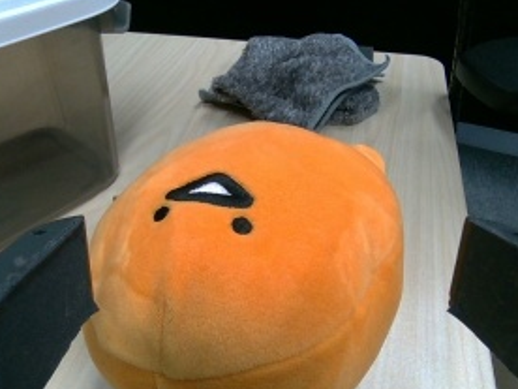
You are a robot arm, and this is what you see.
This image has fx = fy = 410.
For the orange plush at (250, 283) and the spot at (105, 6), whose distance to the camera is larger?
The more distant is the spot at (105, 6).
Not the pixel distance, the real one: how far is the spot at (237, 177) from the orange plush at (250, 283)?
~39 millimeters
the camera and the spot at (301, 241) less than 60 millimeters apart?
no
